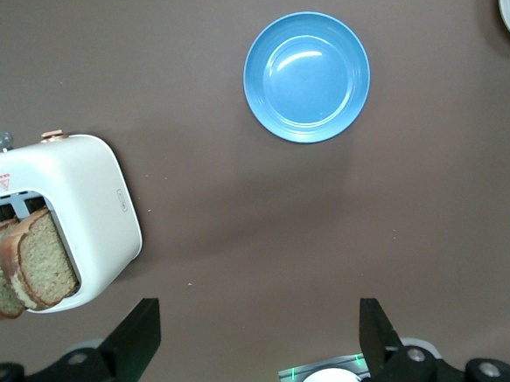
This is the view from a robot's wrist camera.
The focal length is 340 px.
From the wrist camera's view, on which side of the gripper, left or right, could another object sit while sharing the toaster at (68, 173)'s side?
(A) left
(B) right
(A)

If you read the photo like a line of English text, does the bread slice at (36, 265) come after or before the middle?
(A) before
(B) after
(A)

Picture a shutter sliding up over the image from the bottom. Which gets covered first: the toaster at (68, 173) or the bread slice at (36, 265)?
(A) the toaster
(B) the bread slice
(B)

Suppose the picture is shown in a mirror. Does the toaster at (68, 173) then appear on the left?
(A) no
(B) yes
(A)

